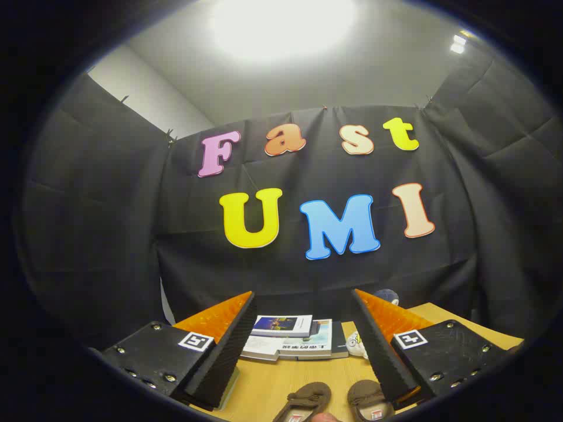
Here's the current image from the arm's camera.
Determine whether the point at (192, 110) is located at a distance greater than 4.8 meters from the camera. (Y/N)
N
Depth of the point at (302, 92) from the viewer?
2.102 meters
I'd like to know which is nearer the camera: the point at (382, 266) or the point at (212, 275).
The point at (382, 266)
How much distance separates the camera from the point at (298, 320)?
0.605 meters
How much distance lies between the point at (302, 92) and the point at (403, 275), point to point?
2.604 meters
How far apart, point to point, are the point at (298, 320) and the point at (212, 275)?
0.529 meters
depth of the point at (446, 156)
0.785 meters
